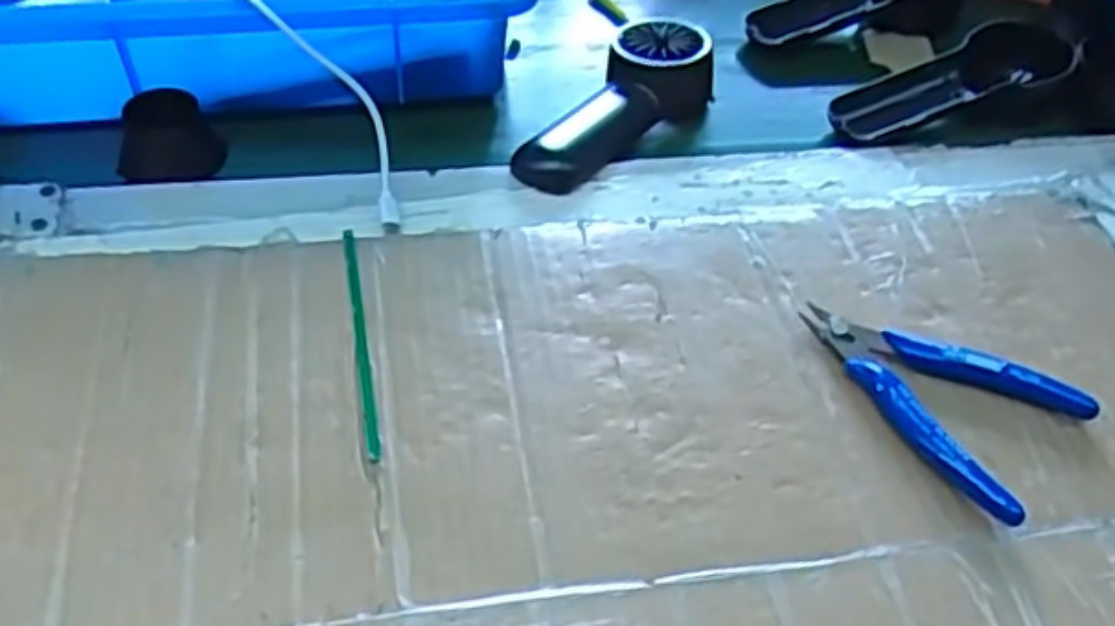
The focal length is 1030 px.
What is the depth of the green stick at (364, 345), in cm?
45.1
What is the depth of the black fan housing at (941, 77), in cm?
59.8
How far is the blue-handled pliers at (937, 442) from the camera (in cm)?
44.1
